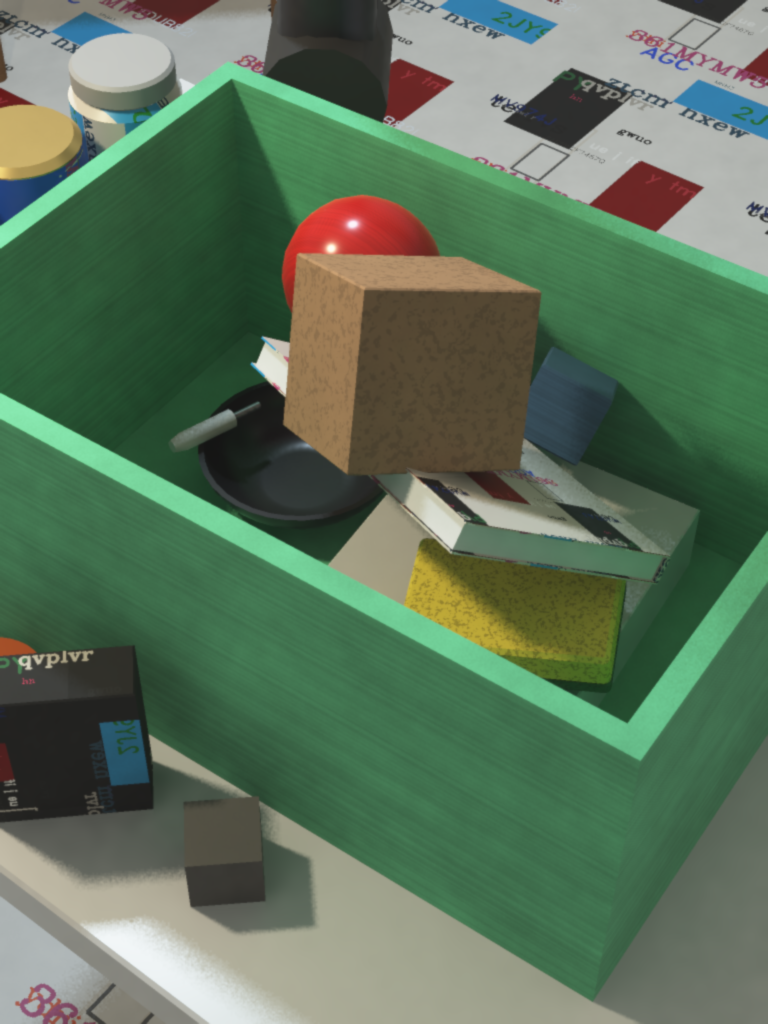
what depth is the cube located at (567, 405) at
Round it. 32 in
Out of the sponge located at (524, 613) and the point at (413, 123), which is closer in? The sponge located at (524, 613)
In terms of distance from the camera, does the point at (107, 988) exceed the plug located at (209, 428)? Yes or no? Yes
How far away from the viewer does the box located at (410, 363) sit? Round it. 27 in
